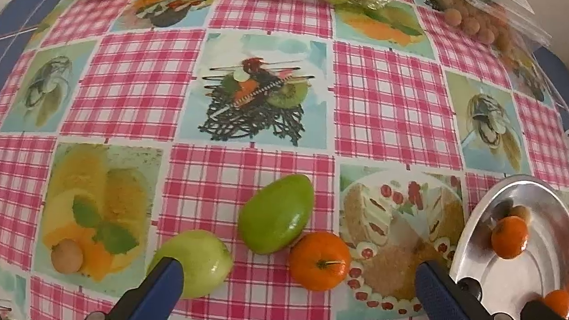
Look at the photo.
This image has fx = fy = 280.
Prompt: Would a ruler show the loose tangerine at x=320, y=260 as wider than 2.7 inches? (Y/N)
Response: N.

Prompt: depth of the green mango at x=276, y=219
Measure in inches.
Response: I'd say 6.1 inches.

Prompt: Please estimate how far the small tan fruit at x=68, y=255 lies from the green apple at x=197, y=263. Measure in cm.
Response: They're about 10.2 centimeters apart.

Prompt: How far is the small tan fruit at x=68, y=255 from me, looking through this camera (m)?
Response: Looks like 0.137 meters.

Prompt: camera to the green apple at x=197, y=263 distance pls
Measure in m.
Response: Around 0.140 meters.

